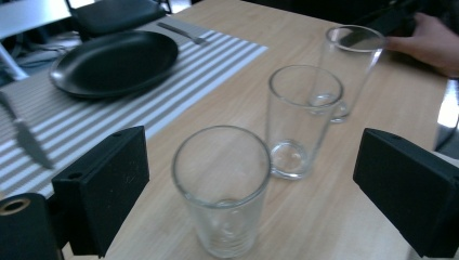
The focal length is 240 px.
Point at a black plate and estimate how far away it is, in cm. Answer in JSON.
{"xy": [121, 62], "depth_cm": 43.1}
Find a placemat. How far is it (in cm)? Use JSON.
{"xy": [70, 121], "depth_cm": 33.8}
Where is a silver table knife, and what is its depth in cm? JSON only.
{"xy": [26, 139], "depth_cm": 31.4}
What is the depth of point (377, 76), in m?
0.394
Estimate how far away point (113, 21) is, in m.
0.968
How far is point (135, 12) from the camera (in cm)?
101.6
